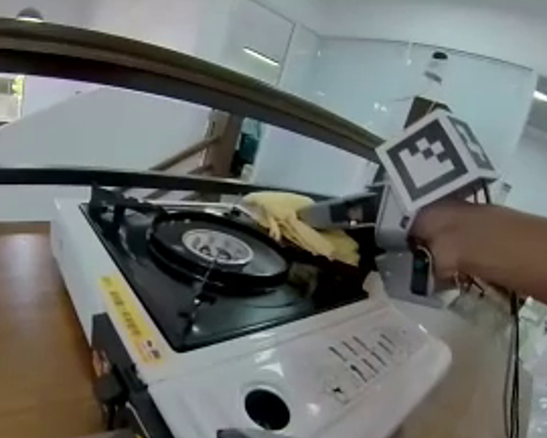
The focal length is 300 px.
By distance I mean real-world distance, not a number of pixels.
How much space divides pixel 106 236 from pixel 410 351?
0.26 metres

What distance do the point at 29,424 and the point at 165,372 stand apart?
11.2 cm

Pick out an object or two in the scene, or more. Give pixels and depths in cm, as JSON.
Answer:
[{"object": "stove", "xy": [343, 359], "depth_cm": 18.1}]

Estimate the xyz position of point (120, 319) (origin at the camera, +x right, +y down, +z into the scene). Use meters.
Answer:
(-0.080, 0.052, 0.142)

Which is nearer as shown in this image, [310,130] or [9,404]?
[9,404]

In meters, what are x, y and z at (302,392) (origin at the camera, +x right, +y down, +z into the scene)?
(0.019, 0.086, 0.143)

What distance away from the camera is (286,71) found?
4.18 metres

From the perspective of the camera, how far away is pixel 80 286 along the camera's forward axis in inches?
7.36

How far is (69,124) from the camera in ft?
5.76

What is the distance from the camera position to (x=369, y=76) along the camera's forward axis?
3806mm

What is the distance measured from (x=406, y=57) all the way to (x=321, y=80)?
3.801 ft

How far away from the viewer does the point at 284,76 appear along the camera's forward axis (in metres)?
4.19

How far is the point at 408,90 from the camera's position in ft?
11.40

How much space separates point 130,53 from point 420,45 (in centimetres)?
387.2

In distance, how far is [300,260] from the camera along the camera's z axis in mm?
297

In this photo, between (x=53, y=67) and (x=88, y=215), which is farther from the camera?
(x=53, y=67)

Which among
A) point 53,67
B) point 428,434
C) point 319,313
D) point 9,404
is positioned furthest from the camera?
point 53,67

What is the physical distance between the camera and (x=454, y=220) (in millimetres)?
264
